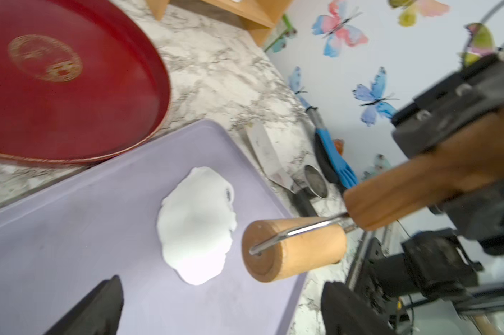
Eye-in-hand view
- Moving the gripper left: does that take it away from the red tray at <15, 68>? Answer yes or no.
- No
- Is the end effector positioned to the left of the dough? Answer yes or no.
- No
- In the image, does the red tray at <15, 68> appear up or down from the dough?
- Up
